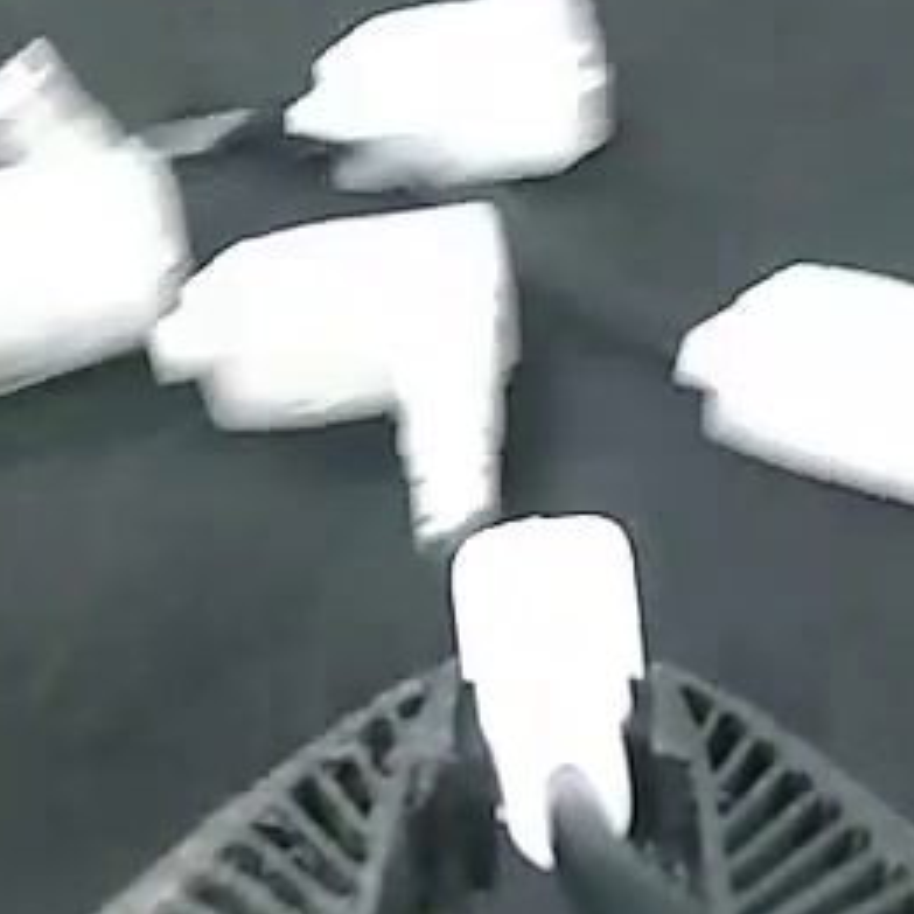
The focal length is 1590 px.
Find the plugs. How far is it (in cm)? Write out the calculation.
Pixel: (358, 316)
Edge pixels: (208, 406), (510, 368)
Size in pixels = √((510 - 208)² + (406 - 368)²) = 304 px
Real size ≈ 5.3 cm
Distance = focal length × real size / size in pixels = 1590 × 5.3 / 304 = 27.7 cm
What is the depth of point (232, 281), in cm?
27.0
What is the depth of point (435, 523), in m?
0.267
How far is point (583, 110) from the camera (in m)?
0.311
